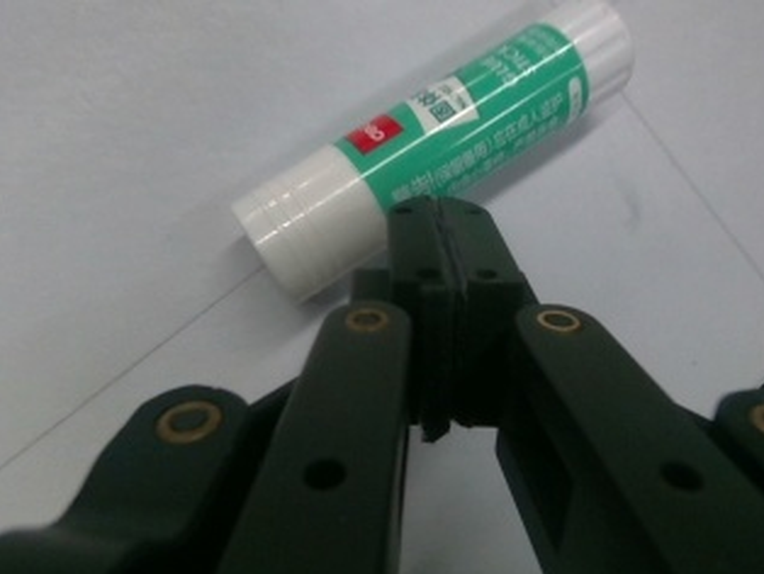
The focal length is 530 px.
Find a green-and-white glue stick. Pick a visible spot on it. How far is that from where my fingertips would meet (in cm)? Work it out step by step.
Where the fingertips would meet: pixel (420, 269), depth ≈ 10.8 cm
Green-and-white glue stick: pixel (434, 134), depth ≈ 10.9 cm
Forward = object depth - fingertip depth = 10.9 - 10.8 = 0.1 cm
Right of the fingertips ≈ 0.3 cm
Down from the fingertips ≈ -2.8 cm
Distance = √(forward² + right² + down²) = √(0.1² + 0.3² + (-2.8)²) = 2.8 cm
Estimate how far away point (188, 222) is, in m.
0.124
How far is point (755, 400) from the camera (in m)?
0.067
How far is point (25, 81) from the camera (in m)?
0.121
